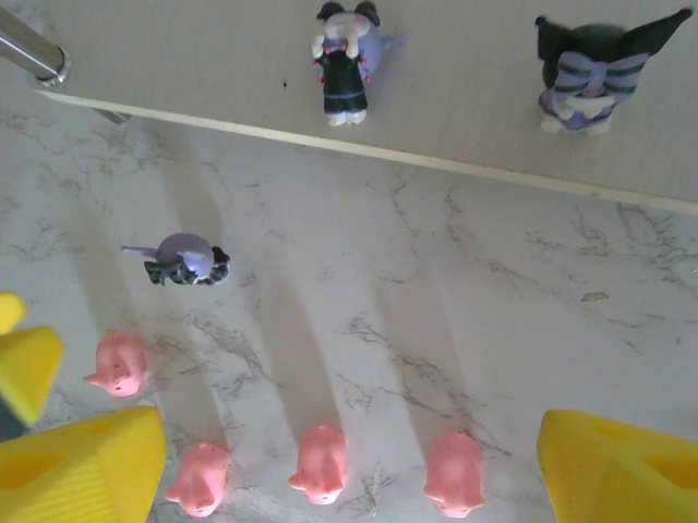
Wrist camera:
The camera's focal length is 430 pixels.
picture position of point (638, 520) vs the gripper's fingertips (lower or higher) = lower
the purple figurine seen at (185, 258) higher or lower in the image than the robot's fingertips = higher
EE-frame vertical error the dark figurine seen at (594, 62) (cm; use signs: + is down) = -7.4
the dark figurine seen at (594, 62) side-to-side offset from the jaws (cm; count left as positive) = -9.2
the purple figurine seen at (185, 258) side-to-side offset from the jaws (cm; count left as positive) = +10.3
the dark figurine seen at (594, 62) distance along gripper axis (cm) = 11.1
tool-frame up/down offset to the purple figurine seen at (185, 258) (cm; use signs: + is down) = +3.5
